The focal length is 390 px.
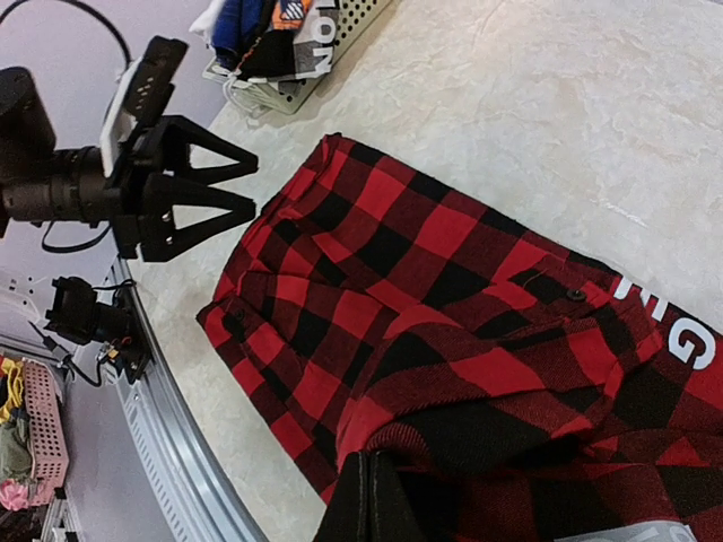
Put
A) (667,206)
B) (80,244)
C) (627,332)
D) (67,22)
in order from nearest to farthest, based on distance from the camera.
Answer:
(627,332) < (667,206) < (67,22) < (80,244)

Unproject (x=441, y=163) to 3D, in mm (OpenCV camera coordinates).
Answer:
(70, -95, 333)

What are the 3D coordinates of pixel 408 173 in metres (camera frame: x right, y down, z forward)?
(0.040, -0.087, 0.338)

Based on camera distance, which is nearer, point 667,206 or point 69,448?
point 667,206

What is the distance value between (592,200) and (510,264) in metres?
0.083

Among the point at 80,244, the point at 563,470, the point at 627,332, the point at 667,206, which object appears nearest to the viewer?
the point at 563,470

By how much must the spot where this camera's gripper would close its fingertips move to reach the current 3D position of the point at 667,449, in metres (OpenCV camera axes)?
(0.173, 0.051, 0.063)

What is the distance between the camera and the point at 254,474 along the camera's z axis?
32.5 cm

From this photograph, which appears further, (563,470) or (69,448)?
(69,448)

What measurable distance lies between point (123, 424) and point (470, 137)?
60.4 centimetres

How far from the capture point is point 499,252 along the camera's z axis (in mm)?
265

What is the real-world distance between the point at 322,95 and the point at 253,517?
49.8 centimetres

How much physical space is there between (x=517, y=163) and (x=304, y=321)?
0.231m

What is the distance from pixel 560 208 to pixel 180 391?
456 millimetres

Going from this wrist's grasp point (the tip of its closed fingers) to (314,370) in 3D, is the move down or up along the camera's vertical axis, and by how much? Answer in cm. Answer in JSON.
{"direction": "down", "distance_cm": 3.2}

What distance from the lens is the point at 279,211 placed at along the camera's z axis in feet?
1.357

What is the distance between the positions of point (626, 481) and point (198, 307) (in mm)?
470

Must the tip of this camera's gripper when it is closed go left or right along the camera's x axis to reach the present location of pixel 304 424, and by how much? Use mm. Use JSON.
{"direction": "left", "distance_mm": 51}

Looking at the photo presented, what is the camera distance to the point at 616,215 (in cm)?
23.5

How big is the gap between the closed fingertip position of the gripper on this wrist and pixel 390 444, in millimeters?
9

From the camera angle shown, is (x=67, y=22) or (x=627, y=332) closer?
(x=627, y=332)

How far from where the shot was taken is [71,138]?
505mm

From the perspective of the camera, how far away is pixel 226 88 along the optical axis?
1.484 feet

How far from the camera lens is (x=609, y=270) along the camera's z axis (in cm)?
21.4

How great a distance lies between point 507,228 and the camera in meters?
0.271

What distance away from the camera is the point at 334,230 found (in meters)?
0.360

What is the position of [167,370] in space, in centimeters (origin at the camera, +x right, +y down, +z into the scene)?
(-25.8, 13.4, 45.3)
